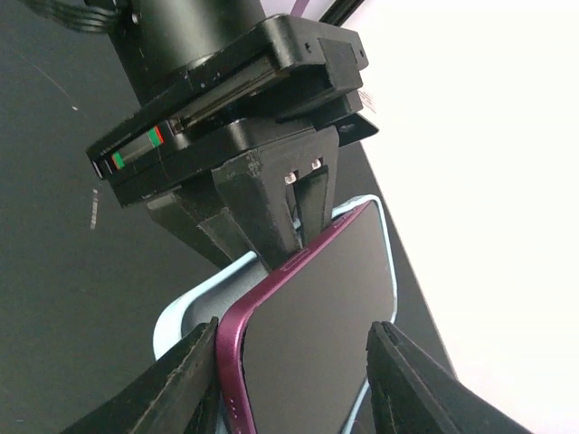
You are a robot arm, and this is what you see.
Pixel (x=491, y=240) is at a depth of 51.5 cm.
From the viewpoint of this photo, pixel (x=46, y=96) is 34.8 cm away.
In the real scene, pixel (x=268, y=219) and pixel (x=308, y=363) are separated by 4.6 cm, point to point.
The z-distance from the camera to pixel (x=268, y=219) is 11.1 cm.
